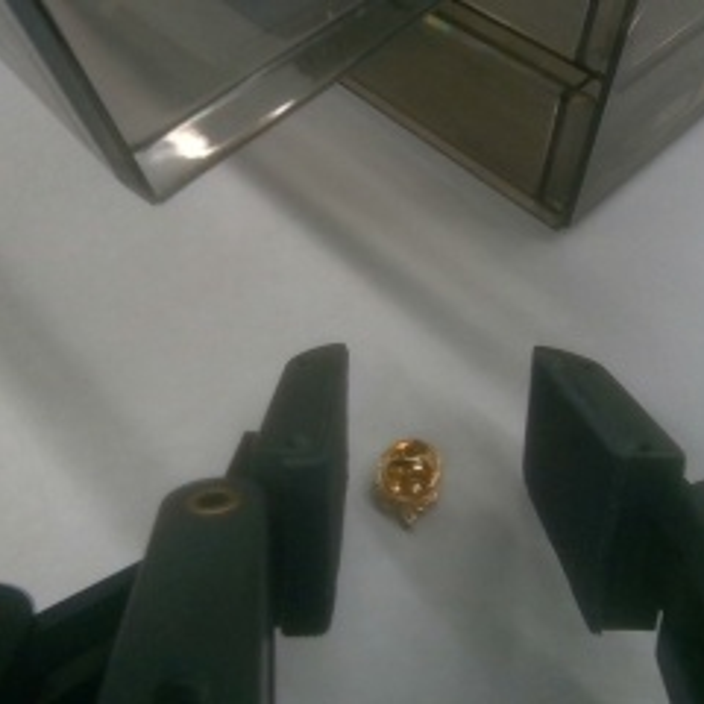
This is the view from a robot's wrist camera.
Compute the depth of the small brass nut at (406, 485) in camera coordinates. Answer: ~10.8cm
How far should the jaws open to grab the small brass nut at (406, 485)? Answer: ~1.4cm
